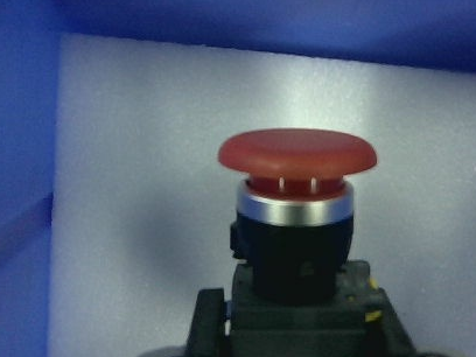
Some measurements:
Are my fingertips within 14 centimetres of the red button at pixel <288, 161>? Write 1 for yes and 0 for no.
1
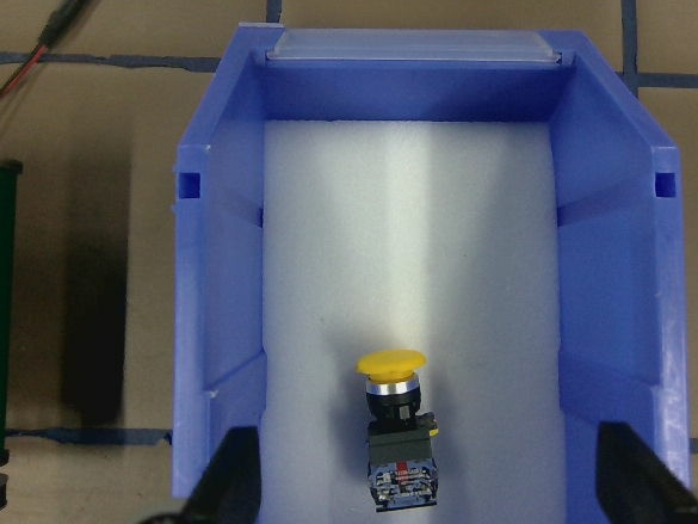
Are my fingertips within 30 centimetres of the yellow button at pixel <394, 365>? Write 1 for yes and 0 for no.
1
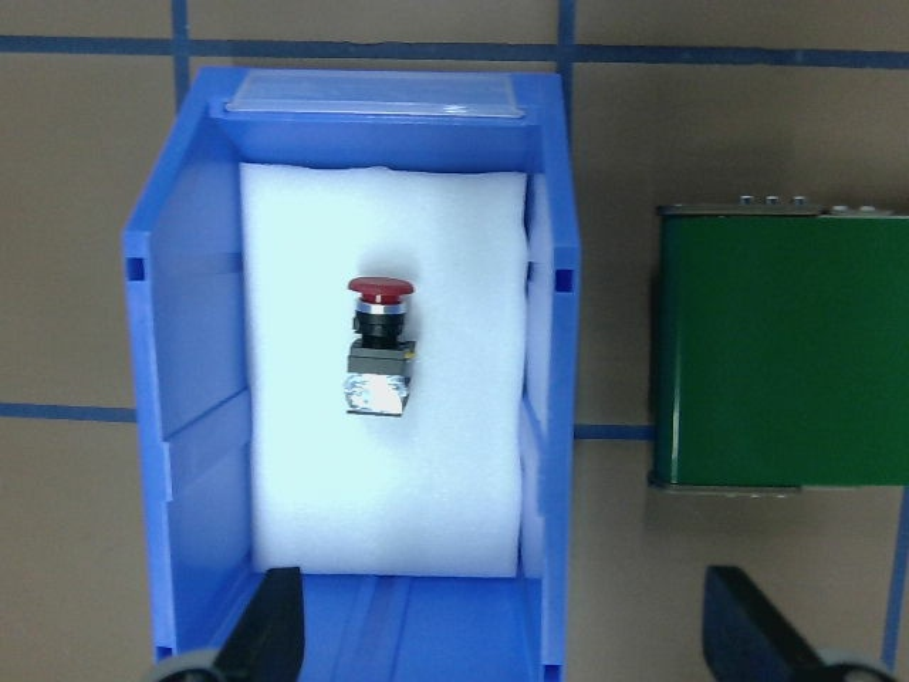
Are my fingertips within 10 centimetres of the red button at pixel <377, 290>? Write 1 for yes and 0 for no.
0
